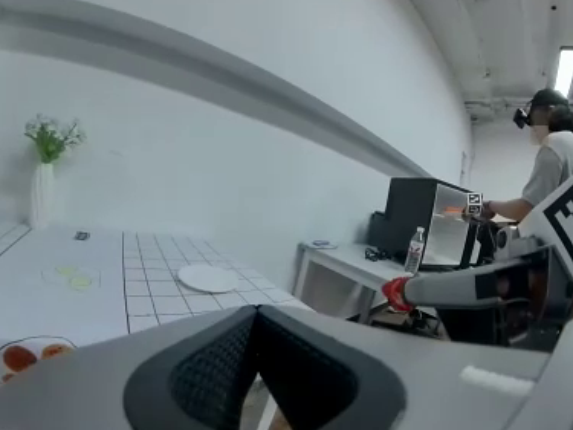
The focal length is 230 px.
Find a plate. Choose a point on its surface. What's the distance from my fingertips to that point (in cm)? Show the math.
Where the fingertips would meet: pixel (278, 302), depth ≈ 11.0 cm
Plate: pixel (208, 280), depth ≈ 53.2 cm
Ahead = object depth − fingertip depth = 53.2 − 11.0 = 42.2 cm
Right of the fingertips ≈ -13.8 cm
Down from the fingertips ≈ 15.0 cm
Straight-line distance = √(ahead² + right² + down²) = √(42.2² + (-13.8)² + 15.0²) = 46.9 cm
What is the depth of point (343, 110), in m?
1.07
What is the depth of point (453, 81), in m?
2.33
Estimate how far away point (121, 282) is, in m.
0.42
